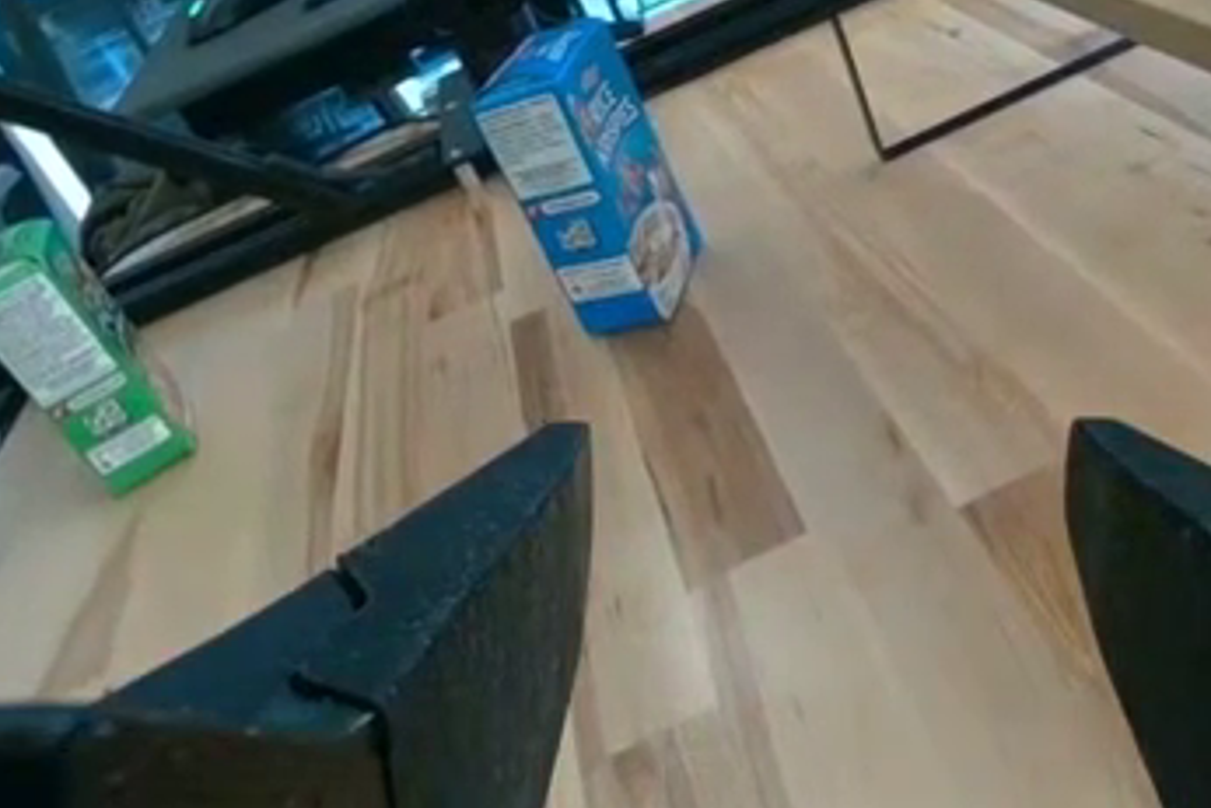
Estimate the physical length of the blue cereal box seen at <561, 117> from the picture. Report lengths in inches. Format: JSON

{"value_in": 5.3}

In three-dimensional space, how far apart are the green cereal box seen at <50, 320> and the blue cereal box seen at <561, 117>? Report lengths in inches. Format: JSON

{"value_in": 10.3}

camera to the green cereal box seen at <50, 320> distance pls
Report lengths in inches. Format: JSON

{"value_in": 20.2}

